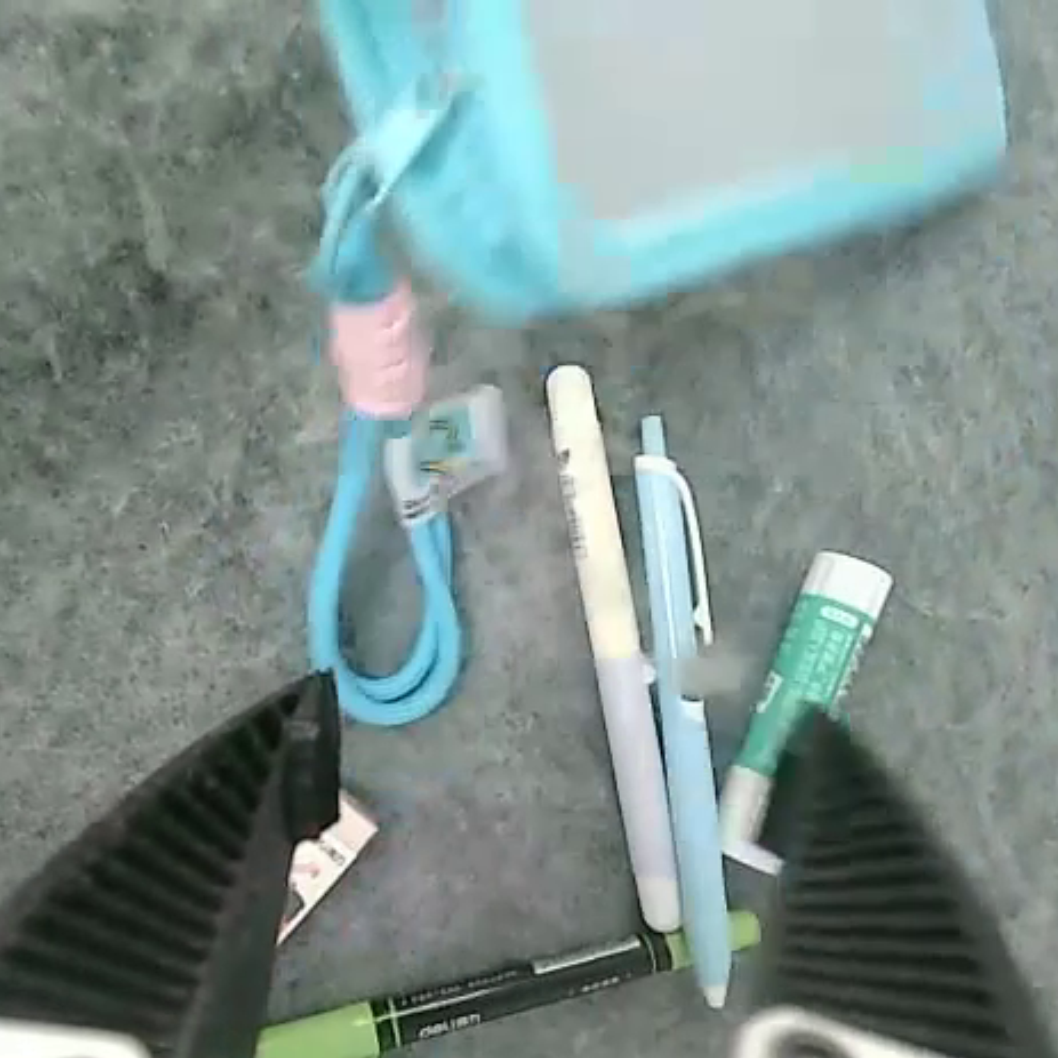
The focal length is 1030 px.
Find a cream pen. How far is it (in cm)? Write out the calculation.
Location: (608, 618)
Endpoints: (566, 367), (671, 931)
Apparent size = √((671 - 566)² + (931 - 367)²) = 574 px
Actual size ≈ 14.4 cm
Distance from the camera = focal length · actual size / apparent size = 1030 · 14.4 / 574 = 25.8 cm
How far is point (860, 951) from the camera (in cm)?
8.7
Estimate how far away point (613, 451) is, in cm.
26.4
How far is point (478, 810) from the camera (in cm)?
25.5
